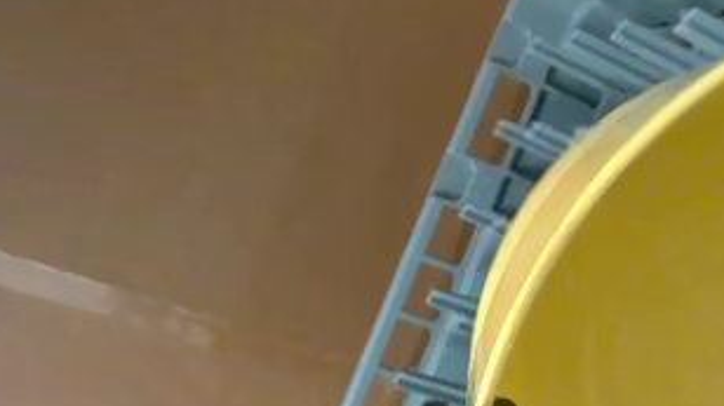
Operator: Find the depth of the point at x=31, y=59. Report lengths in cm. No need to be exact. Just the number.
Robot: 65
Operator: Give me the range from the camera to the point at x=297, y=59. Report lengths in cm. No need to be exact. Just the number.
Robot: 68
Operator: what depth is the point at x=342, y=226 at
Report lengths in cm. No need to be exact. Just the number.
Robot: 70
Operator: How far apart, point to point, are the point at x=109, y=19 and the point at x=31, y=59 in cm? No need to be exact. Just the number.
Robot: 7
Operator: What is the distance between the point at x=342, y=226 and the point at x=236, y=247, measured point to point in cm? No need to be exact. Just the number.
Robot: 9
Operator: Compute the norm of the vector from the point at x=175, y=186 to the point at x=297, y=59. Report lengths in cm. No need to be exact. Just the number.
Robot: 15
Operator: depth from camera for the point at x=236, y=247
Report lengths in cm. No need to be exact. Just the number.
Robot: 68
